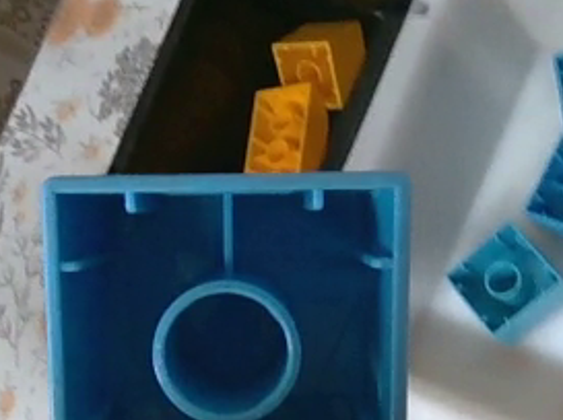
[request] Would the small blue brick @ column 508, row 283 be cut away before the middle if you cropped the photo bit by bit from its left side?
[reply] no
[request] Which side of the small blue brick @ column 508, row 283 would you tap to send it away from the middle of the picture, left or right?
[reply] left
